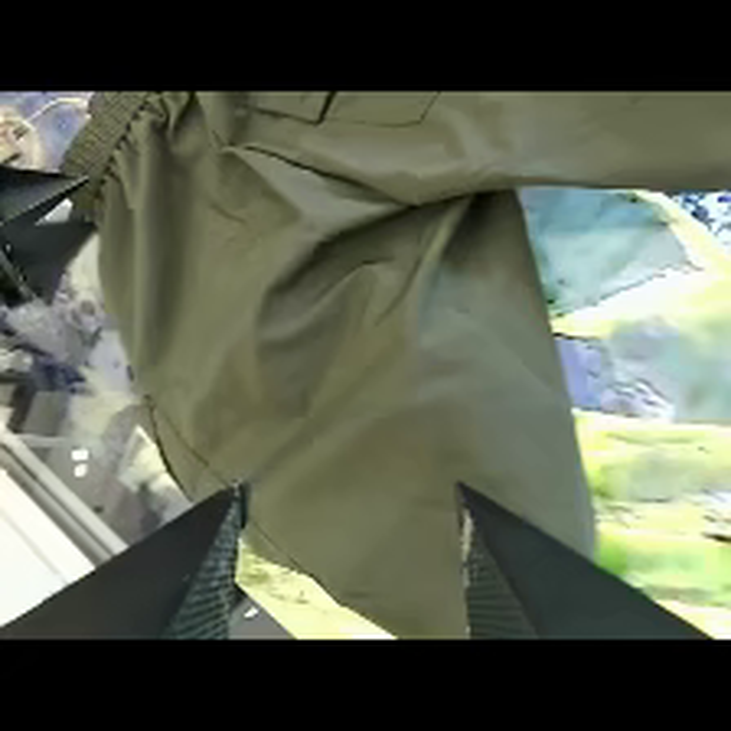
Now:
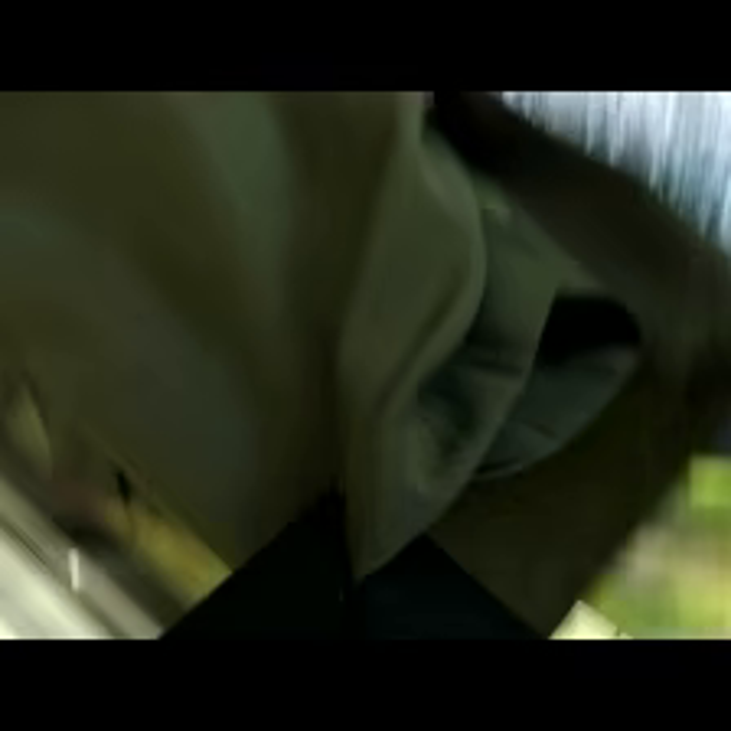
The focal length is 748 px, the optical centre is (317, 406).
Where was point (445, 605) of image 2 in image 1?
on the gripper
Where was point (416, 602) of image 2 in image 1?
on the gripper
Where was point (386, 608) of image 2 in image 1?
on the gripper
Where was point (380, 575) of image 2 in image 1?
on the gripper
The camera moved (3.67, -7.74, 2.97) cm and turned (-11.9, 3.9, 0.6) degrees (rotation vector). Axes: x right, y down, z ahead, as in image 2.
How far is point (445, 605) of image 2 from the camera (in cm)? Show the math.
Match in image 1: it moves with the camera, so can't triangulate
Estimated depth: about 10.9 cm
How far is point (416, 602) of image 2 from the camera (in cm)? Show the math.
Match in image 1: it moves with the camera, so can't triangulate
Estimated depth: about 11.1 cm
